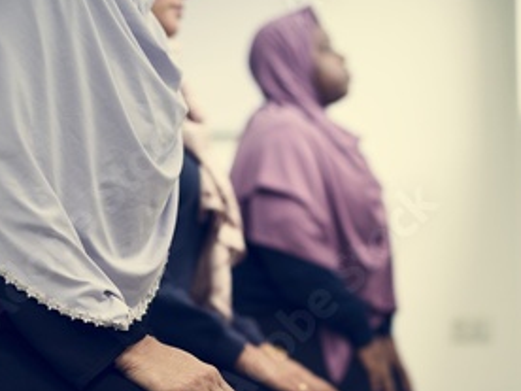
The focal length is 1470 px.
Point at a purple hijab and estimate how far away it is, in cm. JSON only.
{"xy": [312, 178], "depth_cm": 279.2}
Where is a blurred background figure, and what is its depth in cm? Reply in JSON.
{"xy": [319, 231], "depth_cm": 276.6}
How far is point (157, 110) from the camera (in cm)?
195.7
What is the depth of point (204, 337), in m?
2.208
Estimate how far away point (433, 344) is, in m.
3.957
